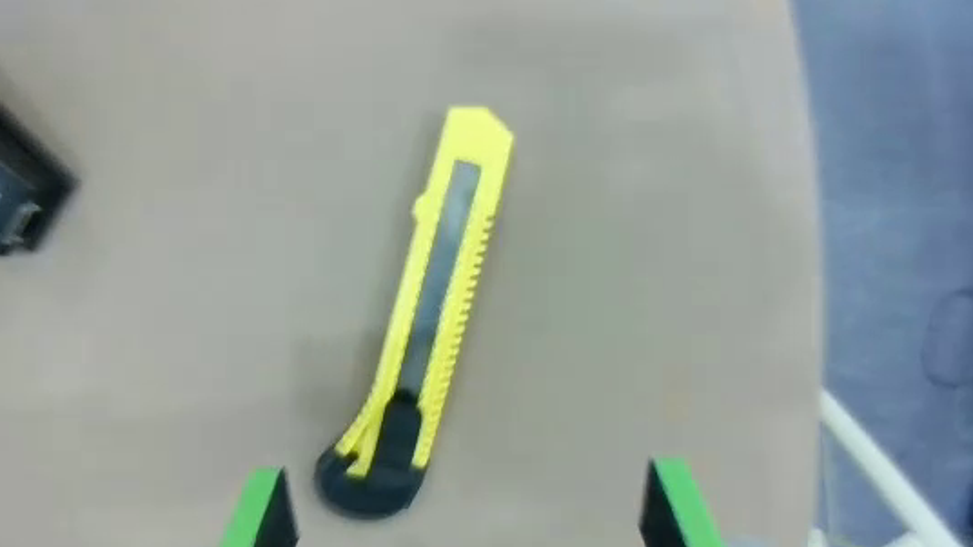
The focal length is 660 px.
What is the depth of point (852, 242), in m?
1.22
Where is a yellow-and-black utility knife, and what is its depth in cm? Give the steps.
Location: (425, 320)
Edge pixels: (353, 516), (500, 121)
Apparent size = √((500 - 353)² + (516 - 121)²) = 421 px
True size ≈ 14.6 cm
Depth = focal length × true size / apparent size = 660 × 14.6 / 421 = 22.9 cm
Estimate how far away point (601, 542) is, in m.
0.25
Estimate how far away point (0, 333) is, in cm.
20.5
